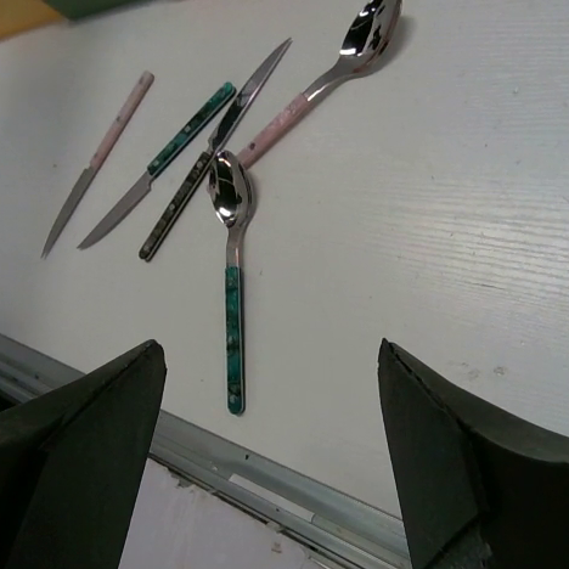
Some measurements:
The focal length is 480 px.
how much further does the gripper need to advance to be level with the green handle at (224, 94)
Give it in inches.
approx. 12.9 in
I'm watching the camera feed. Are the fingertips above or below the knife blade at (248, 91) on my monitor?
below
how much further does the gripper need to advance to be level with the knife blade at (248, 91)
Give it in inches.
approx. 12.7 in
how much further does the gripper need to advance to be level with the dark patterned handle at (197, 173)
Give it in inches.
approx. 10.8 in
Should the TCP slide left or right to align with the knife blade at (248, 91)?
left
